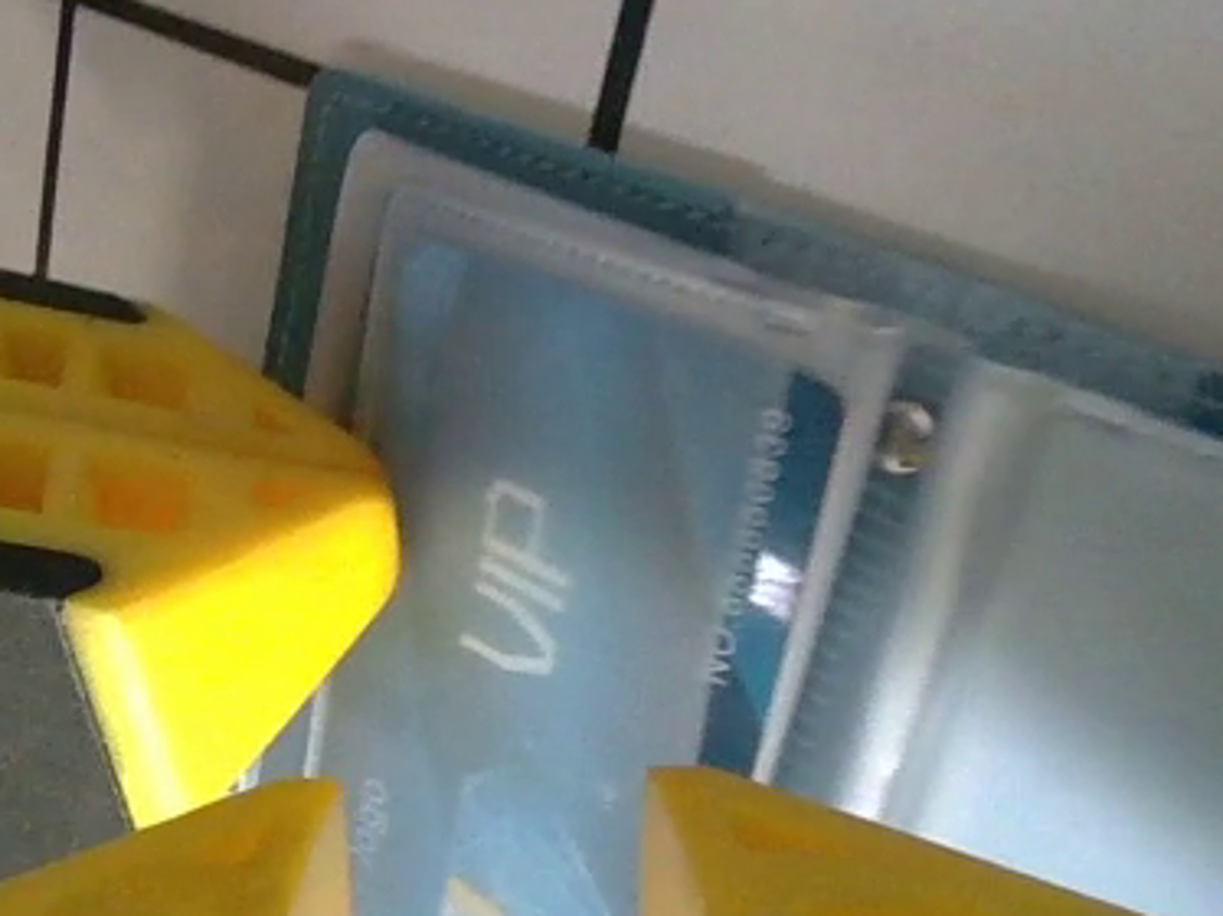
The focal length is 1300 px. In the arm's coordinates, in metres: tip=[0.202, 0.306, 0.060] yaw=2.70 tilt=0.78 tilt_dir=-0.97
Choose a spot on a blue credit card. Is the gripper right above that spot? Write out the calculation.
Blue credit card: pixel (560, 613)
Spot straight below the gripper: (756, 688)
Offset right in the image ≈ -0.023 m
Offset up in the image ≈ 0.004 m
Image right, in the arm's axes = (cos(yaw), sin(yaw)) = (cos(2.70), sin(2.70)) = (-0.904, 0.427)
Image up, in the arm's axes = (-sin(yaw), cos(yaw)) = (-0.427, -0.904)
Move = offset right × image right + offset up × image up = -0.023 × (-0.904, 0.427) + 0.004 × (-0.427, -0.904) = (0.019, -0.013) m
Goal = tip + move = (0.202, 0.306) + (0.019, -0.013) = (0.221, 0.293) m
Length of the move = √(0.019² + (-0.013)²) = 0.023 m
Lined up (within 0.02 m)? 0.023 ≥ 0.02, so no
